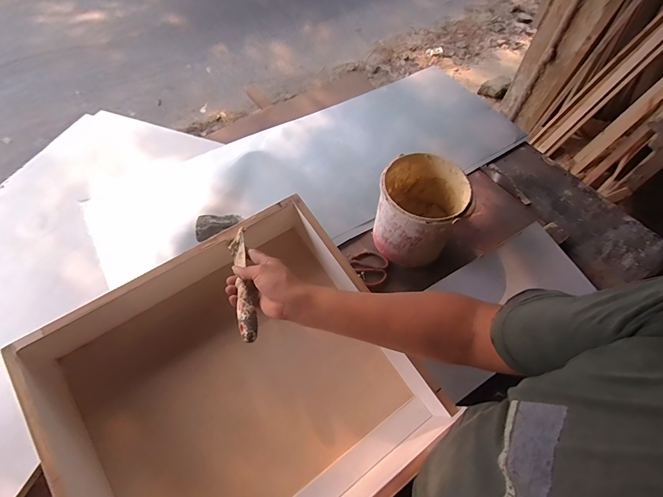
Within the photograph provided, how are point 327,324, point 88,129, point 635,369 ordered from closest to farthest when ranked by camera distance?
1. point 635,369
2. point 327,324
3. point 88,129

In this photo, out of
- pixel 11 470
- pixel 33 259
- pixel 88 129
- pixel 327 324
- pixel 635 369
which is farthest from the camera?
pixel 88 129

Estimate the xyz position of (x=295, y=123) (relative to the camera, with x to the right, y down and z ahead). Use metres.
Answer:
(-0.111, -0.384, 1.068)

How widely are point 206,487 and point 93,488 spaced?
0.517ft

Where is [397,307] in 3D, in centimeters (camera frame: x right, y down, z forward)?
(8.8, 7.7, 45.9)

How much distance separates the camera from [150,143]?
1008 millimetres

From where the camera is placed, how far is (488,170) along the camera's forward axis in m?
0.966

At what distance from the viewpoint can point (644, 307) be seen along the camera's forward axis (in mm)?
257

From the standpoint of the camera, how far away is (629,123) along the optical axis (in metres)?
1.675

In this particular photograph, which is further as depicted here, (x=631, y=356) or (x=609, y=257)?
(x=609, y=257)

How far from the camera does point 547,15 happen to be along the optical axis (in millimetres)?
1982

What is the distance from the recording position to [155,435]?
569 mm

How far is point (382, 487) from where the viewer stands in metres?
0.476

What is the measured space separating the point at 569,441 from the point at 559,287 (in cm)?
64.5

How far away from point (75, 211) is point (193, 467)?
0.664m

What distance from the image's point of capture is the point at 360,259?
2.688 ft

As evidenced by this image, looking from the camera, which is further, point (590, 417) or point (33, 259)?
point (33, 259)

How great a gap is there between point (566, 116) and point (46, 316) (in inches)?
89.34

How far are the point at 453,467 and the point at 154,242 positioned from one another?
2.428ft

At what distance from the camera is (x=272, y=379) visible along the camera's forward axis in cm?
61.4

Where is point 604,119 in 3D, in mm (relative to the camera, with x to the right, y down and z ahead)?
(1468, -694, 1872)

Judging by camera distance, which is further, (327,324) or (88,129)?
(88,129)

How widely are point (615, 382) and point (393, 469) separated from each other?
1.242 ft
